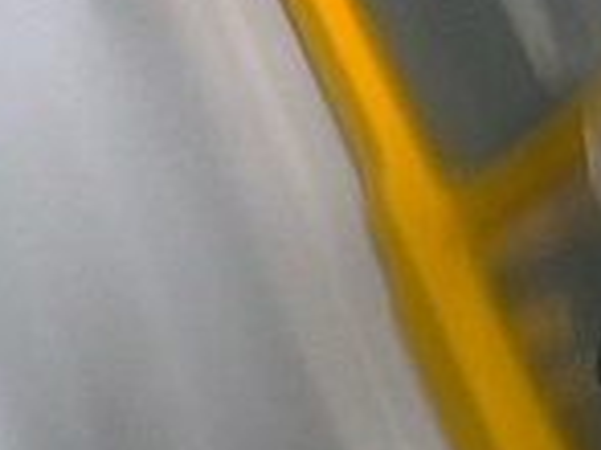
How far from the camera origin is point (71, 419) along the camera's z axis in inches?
8.02

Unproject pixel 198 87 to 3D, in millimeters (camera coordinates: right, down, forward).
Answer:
(-29, -38, 243)

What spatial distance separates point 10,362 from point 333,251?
87mm

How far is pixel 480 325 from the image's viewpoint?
21.3 centimetres

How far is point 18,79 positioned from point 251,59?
6.5 cm

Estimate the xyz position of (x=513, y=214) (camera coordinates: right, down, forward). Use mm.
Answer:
(44, -2, 196)

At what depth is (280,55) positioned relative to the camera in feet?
0.833

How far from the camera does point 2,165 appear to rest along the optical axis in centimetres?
22.0

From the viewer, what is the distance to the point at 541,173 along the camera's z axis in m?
0.182

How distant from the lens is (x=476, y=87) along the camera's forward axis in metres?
0.195

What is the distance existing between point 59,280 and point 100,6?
0.081 m

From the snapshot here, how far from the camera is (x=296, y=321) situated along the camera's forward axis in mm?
227

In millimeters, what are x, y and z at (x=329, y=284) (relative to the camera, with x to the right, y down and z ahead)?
(7, 15, 233)

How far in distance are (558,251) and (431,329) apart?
41 mm

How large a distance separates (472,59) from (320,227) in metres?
0.066

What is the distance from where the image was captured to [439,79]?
8.18 inches

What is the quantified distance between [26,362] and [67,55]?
0.277 ft

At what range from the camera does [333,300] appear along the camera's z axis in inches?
9.14
